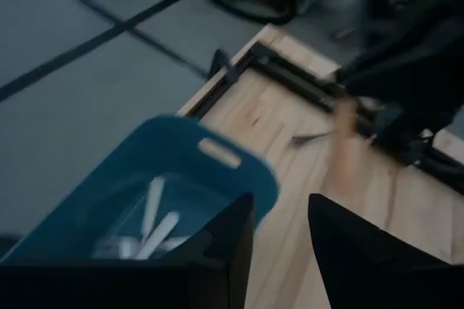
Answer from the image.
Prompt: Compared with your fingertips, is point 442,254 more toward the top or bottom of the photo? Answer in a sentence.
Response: Point 442,254 is closer to the bottom edge than the fingertips.

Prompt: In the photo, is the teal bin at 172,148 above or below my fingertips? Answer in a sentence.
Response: The teal bin at 172,148 appears above the fingertips in the photo.

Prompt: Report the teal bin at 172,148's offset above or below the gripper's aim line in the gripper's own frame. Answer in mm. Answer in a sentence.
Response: The gripper's vertical error to the teal bin at 172,148, expressed in its own frame, is 64 millimetres down.

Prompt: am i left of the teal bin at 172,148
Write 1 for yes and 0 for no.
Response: 0

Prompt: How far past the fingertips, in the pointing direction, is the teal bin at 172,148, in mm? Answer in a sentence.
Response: The along-axis distance from the fingertips to the teal bin at 172,148 works out to 280 millimetres.

